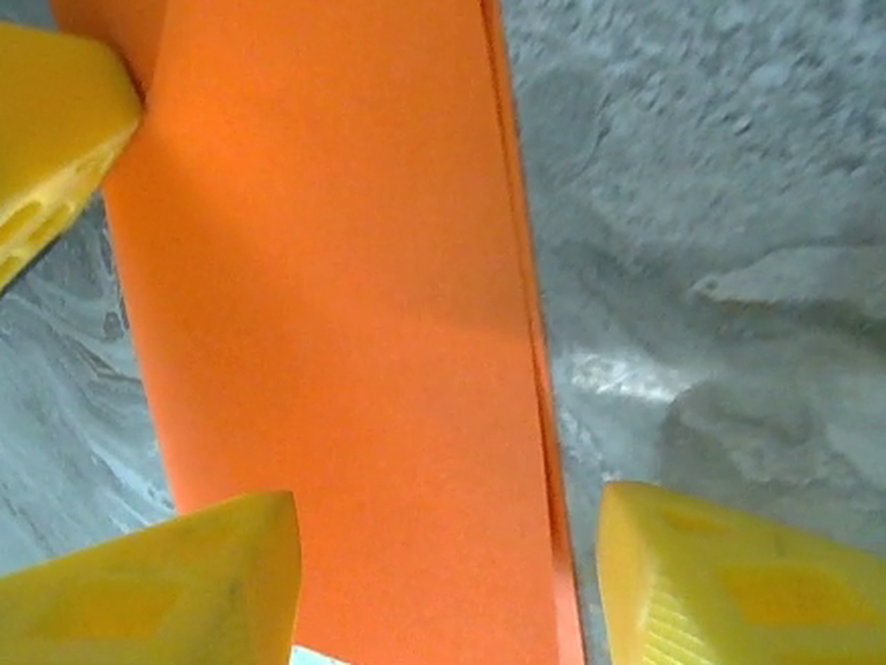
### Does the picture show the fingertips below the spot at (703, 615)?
No.

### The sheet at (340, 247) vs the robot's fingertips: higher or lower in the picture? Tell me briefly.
The sheet at (340, 247) is higher in the picture.

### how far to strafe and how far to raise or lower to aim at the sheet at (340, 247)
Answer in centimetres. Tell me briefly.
I'd say 1.6 cm left and 1.8 cm up.

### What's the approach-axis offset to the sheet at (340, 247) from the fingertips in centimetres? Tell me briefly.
3.7 cm forward.

